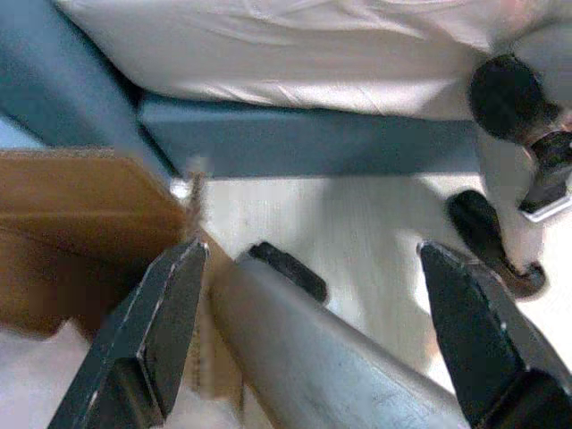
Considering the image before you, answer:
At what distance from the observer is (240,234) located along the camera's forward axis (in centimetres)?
64.3

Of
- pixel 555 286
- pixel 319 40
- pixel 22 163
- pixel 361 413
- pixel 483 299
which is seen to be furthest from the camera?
pixel 555 286

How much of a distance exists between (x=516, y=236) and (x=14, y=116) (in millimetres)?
628

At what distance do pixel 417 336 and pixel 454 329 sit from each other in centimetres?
53.5

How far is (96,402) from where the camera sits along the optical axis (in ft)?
0.199

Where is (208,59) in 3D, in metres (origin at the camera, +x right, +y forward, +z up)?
(-0.083, 0.378, 0.162)

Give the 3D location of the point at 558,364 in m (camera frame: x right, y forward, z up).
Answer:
(0.049, 0.065, -0.027)

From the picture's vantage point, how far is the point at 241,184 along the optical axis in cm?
67.0

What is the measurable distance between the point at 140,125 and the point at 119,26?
0.586 ft

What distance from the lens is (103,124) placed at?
17.04 inches

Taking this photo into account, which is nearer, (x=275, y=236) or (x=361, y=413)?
(x=361, y=413)

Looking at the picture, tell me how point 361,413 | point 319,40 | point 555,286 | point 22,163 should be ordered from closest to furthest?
point 361,413, point 22,163, point 319,40, point 555,286

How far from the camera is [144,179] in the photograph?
0.771 ft

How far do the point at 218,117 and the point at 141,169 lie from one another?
26.2 centimetres

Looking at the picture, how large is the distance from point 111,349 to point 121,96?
46.6 centimetres

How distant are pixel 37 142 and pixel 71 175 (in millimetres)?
270

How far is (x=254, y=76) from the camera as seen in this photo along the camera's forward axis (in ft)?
1.296

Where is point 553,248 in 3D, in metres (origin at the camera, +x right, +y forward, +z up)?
(0.414, 0.562, -0.054)

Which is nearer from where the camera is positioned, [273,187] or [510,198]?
[510,198]

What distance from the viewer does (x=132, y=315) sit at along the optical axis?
73mm

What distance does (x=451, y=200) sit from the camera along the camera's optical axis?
25.19 inches

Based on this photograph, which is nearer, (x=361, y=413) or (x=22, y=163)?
(x=361, y=413)

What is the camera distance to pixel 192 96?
443 millimetres
